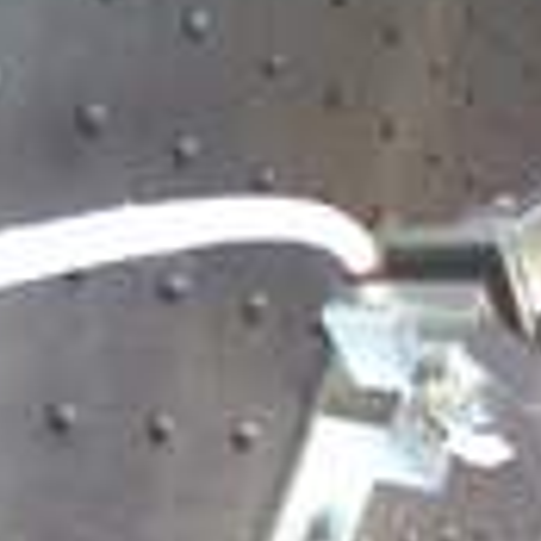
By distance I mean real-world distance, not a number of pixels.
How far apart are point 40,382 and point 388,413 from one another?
8.3 centimetres

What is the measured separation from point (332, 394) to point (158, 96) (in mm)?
76

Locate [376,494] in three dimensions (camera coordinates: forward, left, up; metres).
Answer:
(0.194, -0.033, -0.051)

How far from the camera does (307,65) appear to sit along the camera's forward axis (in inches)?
7.08

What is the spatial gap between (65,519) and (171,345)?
0.126 ft

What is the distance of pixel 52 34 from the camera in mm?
131

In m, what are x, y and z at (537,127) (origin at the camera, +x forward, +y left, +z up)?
(0.275, -0.120, 0.048)

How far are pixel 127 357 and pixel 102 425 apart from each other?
13 millimetres

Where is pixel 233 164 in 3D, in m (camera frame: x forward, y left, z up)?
(0.162, 0.009, 0.020)

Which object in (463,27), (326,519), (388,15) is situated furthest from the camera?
(463,27)

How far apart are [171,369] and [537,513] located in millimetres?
198

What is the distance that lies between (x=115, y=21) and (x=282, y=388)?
81 millimetres

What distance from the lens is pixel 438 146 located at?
8.69 inches

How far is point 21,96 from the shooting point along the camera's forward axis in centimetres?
12.6

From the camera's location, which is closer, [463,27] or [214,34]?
[214,34]

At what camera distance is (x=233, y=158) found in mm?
162

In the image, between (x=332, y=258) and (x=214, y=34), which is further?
(x=332, y=258)

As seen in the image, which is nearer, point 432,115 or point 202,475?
point 202,475

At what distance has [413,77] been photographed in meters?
0.213

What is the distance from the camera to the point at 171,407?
0.484ft

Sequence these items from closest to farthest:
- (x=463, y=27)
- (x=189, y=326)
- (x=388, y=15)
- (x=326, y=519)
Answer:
(x=189, y=326) < (x=326, y=519) < (x=388, y=15) < (x=463, y=27)

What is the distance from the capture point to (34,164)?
12.8 centimetres

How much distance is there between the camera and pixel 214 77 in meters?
0.159
